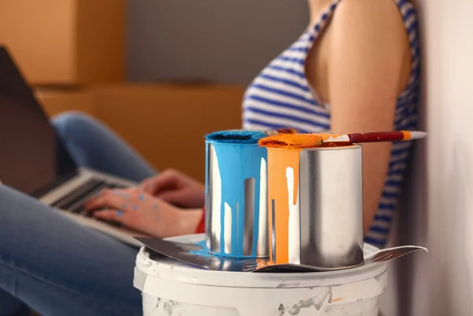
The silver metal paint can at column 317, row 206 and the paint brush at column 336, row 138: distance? I'd say 75 mm.
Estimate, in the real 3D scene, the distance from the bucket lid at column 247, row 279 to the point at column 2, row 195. Best guess: 478 mm.
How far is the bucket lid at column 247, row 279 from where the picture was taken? I'd estimate 1023 mm.
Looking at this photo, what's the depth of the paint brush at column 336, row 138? The depth is 1046 mm.
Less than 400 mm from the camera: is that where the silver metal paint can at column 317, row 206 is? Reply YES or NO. NO
